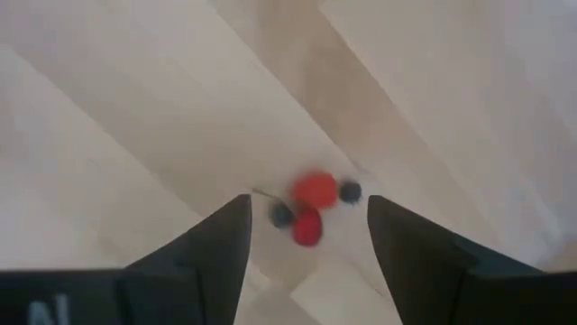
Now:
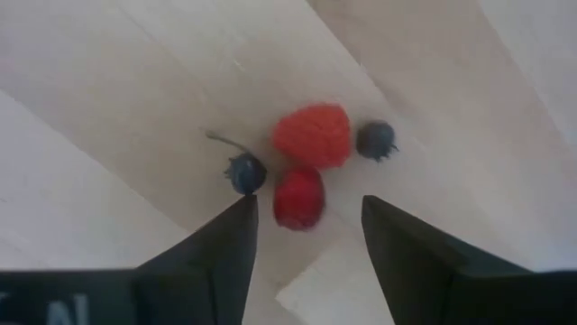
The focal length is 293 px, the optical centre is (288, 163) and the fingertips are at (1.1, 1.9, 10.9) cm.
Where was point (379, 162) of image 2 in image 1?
[353, 206]
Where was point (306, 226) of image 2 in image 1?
[314, 244]
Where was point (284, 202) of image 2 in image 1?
[299, 231]
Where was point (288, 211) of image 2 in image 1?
[301, 237]
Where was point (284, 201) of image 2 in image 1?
[299, 231]
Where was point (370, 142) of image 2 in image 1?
[348, 194]
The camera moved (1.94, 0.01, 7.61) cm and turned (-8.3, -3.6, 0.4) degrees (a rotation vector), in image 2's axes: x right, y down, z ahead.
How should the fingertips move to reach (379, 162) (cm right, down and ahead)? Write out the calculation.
Same point in image 1: (353, 206)
Lens distortion: small
Corrected for the turn = (353, 206) rotated by (8.3, 3.6, -0.4) degrees = (372, 163)
Disparity in x = 372 - 379 = -7 px, too small to triangulate
Depth by eye ≈ 11.2 cm
Right of the camera = (x - centre x) × depth / focal length = (379 - 288) × 11.2 / 293 = 3.5 cm
Down from the camera = (y - centre y) × depth / focal length = (162 - 163) × 11.2 / 293 = 0.0 cm
From the fingertips = (right, down, depth) - fingertips = (3.5, 0.0, 11.2) - (1.1, 1.9, 10.9) = (2.4, -1.9, 0.3) cm
Is that point where the fingertips would close? maybe
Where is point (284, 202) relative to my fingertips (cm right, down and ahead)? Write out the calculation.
Same point in image 1: (299, 231)
Lens distortion: small
Corrected for the turn = (299, 231) rotated by (8.3, 3.6, -0.4) degrees = (317, 187)
Disparity in x = 317 - 284 = 33 px
Pixels from centre = 317 - 288 = 29 px
Depth = (focal length × move right - pixels from centre × move ahead) / disparity = (293 × 1.94 - 29 × 7.61) / 33 = (568.42 - 220.69) / 33 = 347.73 / 33 = 10.5 cm
Right of the camera = (x - centre x) × depth / focal length = (284 - 288) × 10.5 / 293 = -0.1 cm
Down from the camera = (y - centre y) × depth / focal length = (202 - 163) × 10.5 / 293 = 1.4 cm
From the fingertips = (right, down, depth) - fingertips = (-0.1, 1.4, 10.5) - (1.1, 1.9, 10.9) = (-1.2, -0.5, -0.4) cm
Is that point where the fingertips would close? yes
